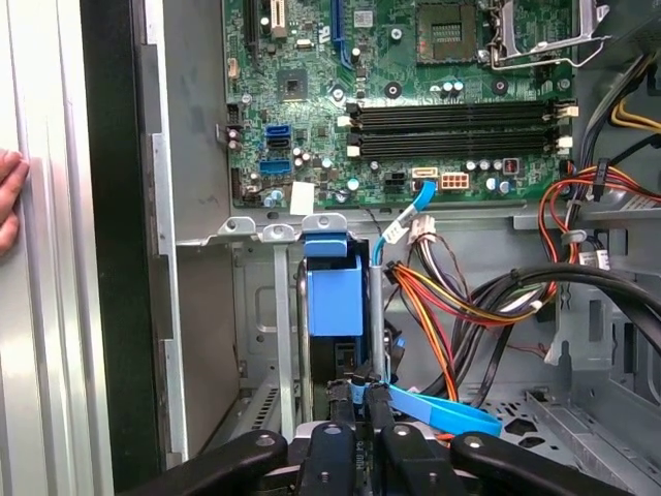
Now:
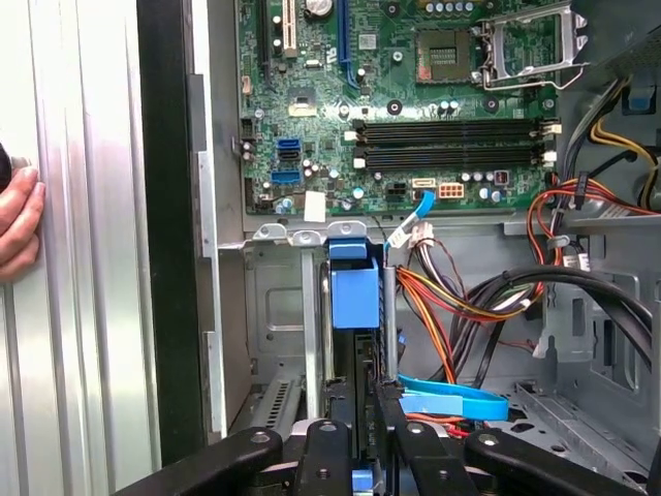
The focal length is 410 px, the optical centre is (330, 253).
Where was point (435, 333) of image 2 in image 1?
[434, 337]
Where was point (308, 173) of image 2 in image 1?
[298, 162]
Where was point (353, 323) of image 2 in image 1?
[332, 330]
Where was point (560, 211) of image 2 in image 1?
[576, 203]
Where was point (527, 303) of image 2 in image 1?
[538, 304]
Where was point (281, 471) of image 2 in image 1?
on the gripper
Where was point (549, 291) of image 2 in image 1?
[563, 292]
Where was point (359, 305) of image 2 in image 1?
[340, 309]
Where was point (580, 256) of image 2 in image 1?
[599, 253]
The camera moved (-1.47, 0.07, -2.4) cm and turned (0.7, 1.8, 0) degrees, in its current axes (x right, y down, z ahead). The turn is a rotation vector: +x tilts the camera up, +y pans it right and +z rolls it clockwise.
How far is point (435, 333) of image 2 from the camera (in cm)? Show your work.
Match in image 1: (434, 337)
Lens distortion: small
With the camera's turn undone = (434, 337) rotated by (-0.7, -1.8, 0) degrees = (421, 342)
Parallax in x = 421 - 435 = -14 px
Pixels from centre = 421 - 330 = 91 px
Depth = (focal length × move right - pixels from centre × move ahead) / parallax = (410 × (-1.47) - 91 × (-2.4)) / (-14) = (-602.7 - (-218.4)) / (-14) = -384.3 / (-14) = 27.4 cm
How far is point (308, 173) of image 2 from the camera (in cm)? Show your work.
Match in image 1: (298, 162)
Lens distortion: small
With the camera's turn undone = (298, 162) rotated by (-0.7, -1.8, 0) degrees = (285, 167)
Parallax in x = 285 - 308 = -23 px
Pixels from centre = 285 - 330 = -45 px
Depth = (focal length × move right - pixels from centre × move ahead) / parallax = (410 × (-1.47) - (-45) × (-2.4)) / (-23) = (-602.7 - 108) / (-23) = -710.7 / (-23) = 30.9 cm
